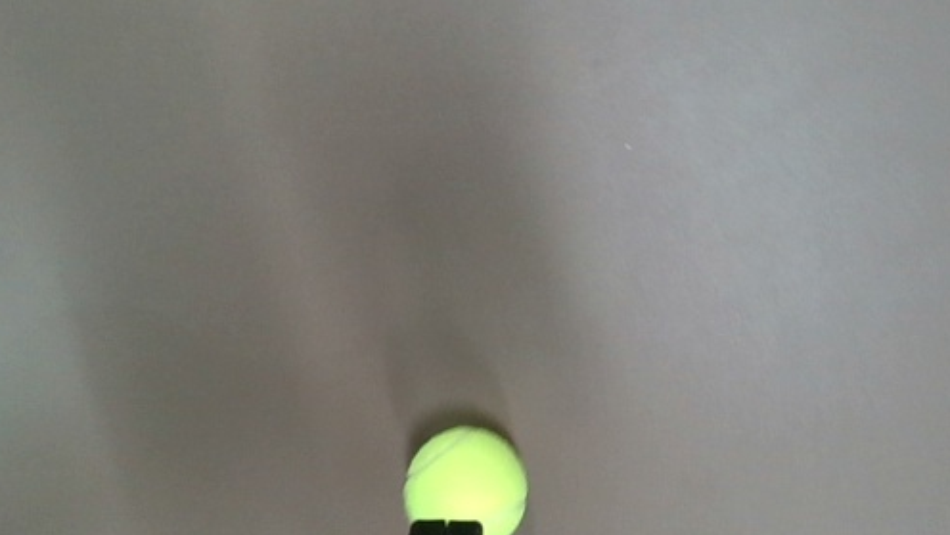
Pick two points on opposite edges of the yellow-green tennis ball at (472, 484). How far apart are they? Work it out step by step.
Real size ≈ 6.0 cm
Endpoints: (414, 460), (524, 506)
Size in pixels = sqrt((524 - 414)^2 + (506 - 460)^2) = 119 px
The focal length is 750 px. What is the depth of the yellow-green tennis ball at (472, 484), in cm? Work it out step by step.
Distance = focal length * real size / size in pixels = 750 * 6.0 / 119 = 37.8 cm
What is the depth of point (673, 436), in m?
0.41
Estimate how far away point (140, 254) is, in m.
0.43
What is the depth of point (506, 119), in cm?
38.8
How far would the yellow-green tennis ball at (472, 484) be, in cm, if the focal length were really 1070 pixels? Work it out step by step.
Distance = focal length * real size / size in pixels = 1070 * 6.0 / 119 = 53.9 cm
